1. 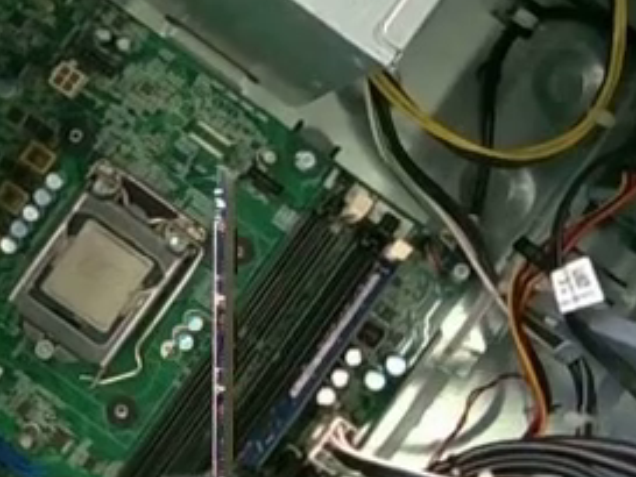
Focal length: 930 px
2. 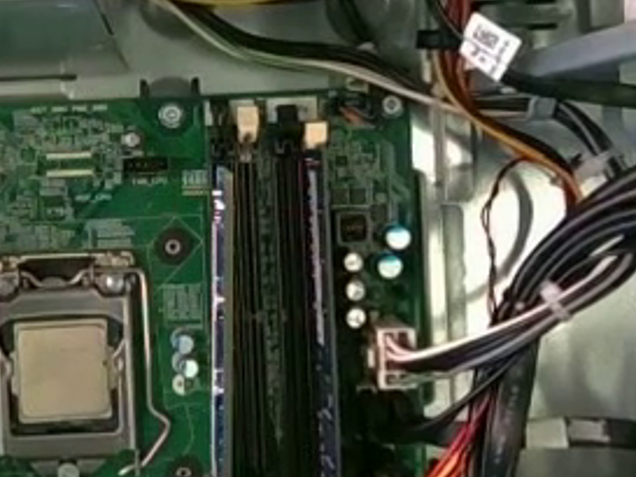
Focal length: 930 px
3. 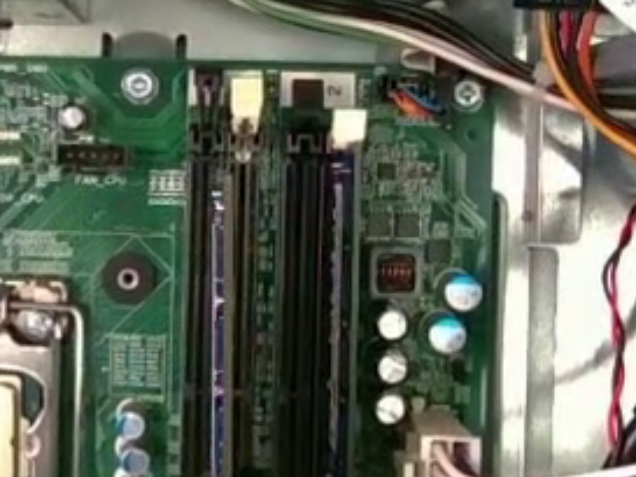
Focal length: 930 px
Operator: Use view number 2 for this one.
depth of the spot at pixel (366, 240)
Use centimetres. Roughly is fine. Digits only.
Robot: 31
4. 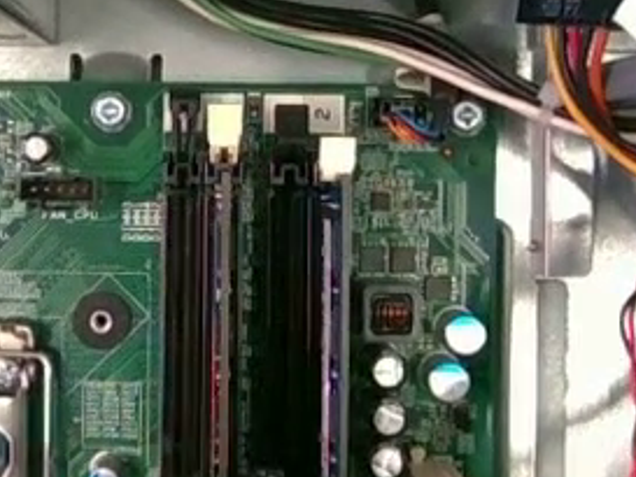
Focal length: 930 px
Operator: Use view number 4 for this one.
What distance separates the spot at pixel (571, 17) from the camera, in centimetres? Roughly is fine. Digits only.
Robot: 16
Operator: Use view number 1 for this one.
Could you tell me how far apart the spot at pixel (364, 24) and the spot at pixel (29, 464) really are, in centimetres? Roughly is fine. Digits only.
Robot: 22
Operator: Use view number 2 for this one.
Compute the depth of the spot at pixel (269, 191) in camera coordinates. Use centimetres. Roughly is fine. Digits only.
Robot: 30
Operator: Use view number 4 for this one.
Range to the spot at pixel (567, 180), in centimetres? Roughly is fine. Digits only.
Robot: 20
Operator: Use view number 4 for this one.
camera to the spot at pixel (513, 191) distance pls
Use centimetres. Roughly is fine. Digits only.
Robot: 20
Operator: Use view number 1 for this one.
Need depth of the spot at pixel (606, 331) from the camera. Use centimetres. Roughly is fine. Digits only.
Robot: 29
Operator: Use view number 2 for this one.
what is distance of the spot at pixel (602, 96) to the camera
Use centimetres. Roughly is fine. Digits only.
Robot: 24
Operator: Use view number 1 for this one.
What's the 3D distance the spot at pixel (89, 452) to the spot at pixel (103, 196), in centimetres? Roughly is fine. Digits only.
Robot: 10
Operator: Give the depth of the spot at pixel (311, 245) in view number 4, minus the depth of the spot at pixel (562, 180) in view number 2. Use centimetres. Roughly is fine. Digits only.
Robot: -13
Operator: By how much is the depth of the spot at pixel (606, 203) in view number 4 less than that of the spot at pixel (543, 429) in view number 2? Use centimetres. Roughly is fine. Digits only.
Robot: 7
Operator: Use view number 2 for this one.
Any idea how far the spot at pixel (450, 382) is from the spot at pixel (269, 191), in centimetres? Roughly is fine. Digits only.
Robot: 8
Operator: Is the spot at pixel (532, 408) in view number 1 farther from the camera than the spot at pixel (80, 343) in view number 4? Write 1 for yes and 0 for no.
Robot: 1
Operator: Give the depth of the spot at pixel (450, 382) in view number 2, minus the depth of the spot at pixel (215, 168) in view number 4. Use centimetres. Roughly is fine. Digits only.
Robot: 14
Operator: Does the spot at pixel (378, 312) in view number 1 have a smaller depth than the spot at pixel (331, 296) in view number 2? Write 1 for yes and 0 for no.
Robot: 0
